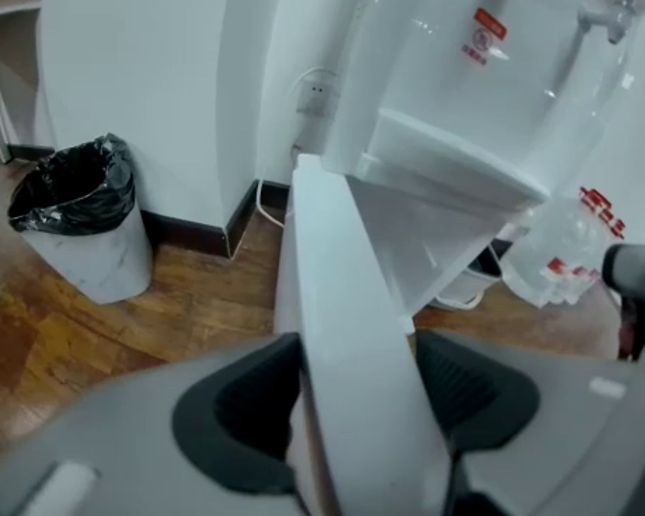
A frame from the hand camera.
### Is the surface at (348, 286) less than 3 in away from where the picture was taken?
No

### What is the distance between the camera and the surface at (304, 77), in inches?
It's 15.9 in away.

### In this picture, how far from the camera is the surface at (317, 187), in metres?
It's roughly 0.143 m from the lens.

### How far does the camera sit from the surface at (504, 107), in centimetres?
I'd say 12.4 cm.

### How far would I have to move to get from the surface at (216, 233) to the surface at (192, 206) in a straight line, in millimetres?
About 79 mm apart.

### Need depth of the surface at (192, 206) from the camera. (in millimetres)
Roughly 416 mm from the viewpoint.

